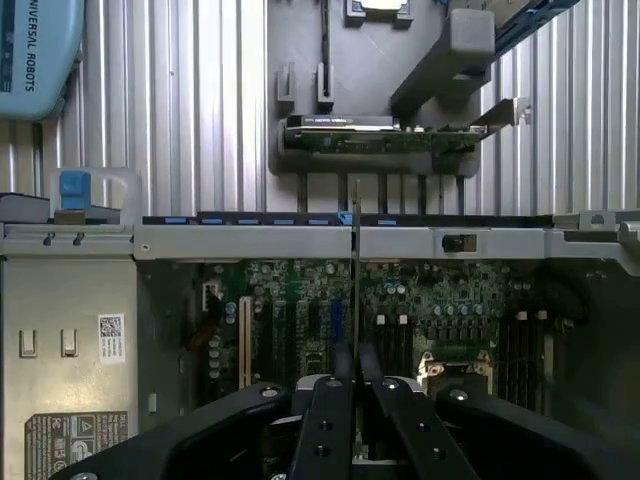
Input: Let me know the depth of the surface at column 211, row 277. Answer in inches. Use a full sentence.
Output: The z-distance from the camera to the surface at column 211, row 277 is 14 in.
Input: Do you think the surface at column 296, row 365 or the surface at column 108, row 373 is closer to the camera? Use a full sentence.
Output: In the comparison between the surface at column 296, row 365 and the surface at column 108, row 373, the closer to the camera is the surface at column 108, row 373.
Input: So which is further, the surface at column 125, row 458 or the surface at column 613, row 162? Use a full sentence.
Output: Ranking the surface at column 125, row 458 and the surface at column 613, row 162 by depth, the farther comes out as the surface at column 613, row 162.
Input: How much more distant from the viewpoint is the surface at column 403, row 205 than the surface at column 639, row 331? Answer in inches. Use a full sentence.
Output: How much farther the surface at column 403, row 205 is than the surface at column 639, row 331 from the camera: 4 in.
